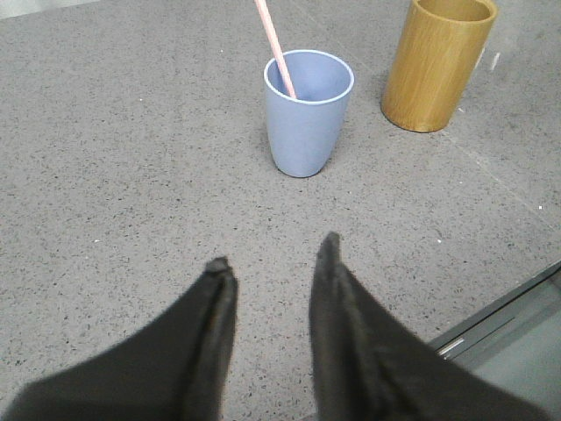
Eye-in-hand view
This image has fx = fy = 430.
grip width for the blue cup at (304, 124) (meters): 0.07
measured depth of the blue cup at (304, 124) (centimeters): 37
